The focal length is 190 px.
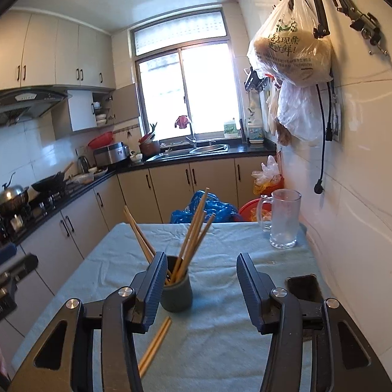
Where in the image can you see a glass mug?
(283,220)

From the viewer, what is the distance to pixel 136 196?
1729 millimetres

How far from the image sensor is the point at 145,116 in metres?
2.03

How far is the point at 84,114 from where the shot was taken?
1.48 meters

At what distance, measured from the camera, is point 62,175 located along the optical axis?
3.888 ft

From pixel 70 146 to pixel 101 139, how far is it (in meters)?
0.38

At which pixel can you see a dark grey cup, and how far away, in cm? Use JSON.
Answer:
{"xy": [176, 293], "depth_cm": 30.9}

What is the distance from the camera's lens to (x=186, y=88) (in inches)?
71.93

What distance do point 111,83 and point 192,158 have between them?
57.08 inches

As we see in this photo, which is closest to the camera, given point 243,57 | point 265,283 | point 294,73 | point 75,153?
point 265,283

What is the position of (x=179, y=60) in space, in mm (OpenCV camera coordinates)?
(-194, -1558, 1701)

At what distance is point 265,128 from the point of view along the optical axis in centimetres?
147.6

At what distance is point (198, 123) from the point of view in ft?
6.47

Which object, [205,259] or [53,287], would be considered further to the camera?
[53,287]

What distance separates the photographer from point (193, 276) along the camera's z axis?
42.9 centimetres

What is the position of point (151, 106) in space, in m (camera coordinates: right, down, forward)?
(-0.538, -1.075, 2.000)

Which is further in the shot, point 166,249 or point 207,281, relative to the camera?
point 166,249

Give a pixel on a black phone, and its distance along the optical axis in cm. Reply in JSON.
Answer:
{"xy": [302, 285], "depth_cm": 32.8}

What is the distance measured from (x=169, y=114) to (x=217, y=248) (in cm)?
188.5

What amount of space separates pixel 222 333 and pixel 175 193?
1411 mm
